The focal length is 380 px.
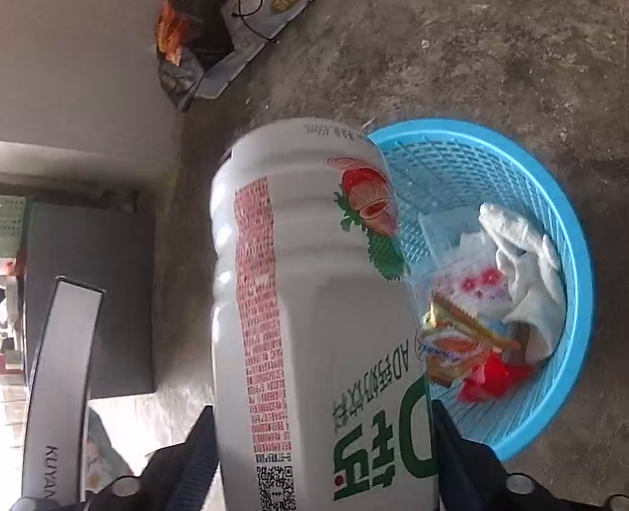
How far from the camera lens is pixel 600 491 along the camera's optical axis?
262 millimetres

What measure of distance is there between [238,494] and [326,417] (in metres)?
0.032

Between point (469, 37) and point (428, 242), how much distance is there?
35.1 centimetres

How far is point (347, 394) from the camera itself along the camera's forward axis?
0.253ft

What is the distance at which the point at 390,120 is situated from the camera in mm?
539

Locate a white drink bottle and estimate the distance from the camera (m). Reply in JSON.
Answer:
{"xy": [316, 355], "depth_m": 0.078}

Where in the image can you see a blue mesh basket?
(563, 218)

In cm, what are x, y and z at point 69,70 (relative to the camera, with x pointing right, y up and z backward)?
(-68.3, 56.1, -82.2)

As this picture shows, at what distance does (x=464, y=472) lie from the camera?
7.3 cm

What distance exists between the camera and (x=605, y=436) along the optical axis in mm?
278

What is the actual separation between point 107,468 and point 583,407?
640mm

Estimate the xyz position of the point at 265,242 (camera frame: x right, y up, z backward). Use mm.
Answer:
(-12, 3, -93)

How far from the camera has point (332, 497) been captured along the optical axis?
0.070 meters

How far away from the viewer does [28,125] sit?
74.8cm

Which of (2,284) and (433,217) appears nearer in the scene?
(433,217)

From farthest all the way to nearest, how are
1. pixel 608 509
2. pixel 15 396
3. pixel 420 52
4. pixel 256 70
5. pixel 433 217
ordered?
pixel 15 396, pixel 256 70, pixel 420 52, pixel 433 217, pixel 608 509

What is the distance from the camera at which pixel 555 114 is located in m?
0.365

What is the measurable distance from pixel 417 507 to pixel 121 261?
1.133 meters

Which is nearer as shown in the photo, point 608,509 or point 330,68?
point 608,509
